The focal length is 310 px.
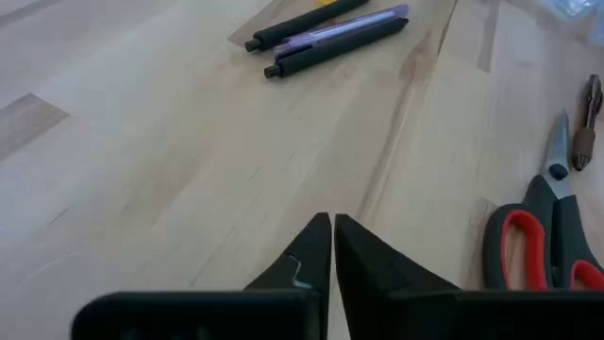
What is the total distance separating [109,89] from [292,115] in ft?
0.315

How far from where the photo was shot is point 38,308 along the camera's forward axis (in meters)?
0.105

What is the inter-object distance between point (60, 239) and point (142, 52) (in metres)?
0.110

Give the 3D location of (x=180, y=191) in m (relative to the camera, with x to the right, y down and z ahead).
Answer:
(-0.056, 0.008, 0.137)

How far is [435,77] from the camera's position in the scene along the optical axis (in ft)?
0.738

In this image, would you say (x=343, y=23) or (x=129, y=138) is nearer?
(x=129, y=138)

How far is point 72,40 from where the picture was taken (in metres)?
0.166

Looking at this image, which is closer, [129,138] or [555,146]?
[129,138]

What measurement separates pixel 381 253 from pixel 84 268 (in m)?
0.110

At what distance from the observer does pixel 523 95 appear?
0.788 feet

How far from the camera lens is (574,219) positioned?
16.8 cm

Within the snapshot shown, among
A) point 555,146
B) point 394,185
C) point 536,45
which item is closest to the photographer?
point 394,185

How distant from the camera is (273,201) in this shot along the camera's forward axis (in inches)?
5.72

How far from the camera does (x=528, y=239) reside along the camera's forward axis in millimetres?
161

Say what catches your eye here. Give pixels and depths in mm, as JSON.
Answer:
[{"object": "scissors", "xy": [542, 235], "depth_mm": 157}]

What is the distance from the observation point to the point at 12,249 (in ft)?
0.365

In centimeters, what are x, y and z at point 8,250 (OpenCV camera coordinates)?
(-10.8, 2.8, 11.1)

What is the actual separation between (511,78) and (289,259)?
0.266 m
